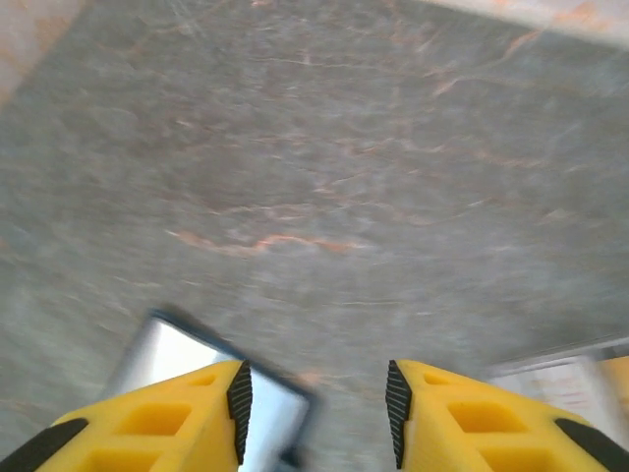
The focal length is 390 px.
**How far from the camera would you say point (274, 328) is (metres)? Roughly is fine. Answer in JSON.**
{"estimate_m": 0.30}

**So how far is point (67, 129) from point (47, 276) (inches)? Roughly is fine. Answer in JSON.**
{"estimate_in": 7}

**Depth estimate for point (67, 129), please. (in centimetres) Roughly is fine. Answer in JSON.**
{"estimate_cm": 45}

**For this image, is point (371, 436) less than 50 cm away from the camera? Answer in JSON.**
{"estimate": true}

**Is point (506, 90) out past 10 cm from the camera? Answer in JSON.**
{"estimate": true}

